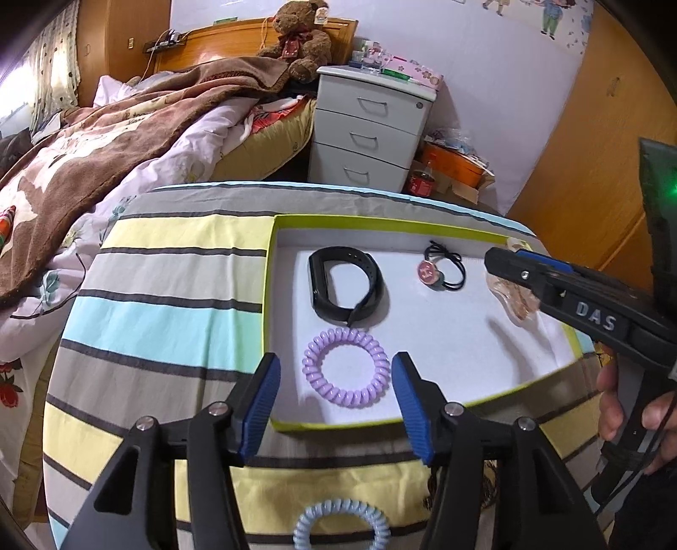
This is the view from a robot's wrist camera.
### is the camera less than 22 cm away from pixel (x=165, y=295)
Yes

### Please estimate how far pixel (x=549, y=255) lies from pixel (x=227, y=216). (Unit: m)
~0.440 m

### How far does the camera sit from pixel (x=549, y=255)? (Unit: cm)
~29.9 cm

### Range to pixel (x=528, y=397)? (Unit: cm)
~16.3 cm

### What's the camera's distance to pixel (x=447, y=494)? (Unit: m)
~0.044 m

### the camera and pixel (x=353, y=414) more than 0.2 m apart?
No

